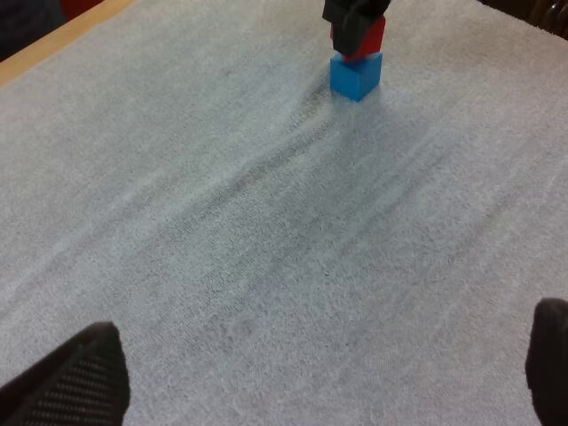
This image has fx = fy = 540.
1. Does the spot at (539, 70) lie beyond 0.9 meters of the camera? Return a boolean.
false
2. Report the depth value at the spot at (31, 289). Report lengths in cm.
about 47.4 centimeters
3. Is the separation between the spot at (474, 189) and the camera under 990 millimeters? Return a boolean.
true
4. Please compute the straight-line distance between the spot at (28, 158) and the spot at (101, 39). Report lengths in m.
about 0.196 meters
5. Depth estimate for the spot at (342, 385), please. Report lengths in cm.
about 41.5 centimeters
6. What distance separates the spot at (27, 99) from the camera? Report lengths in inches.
about 24.2 inches
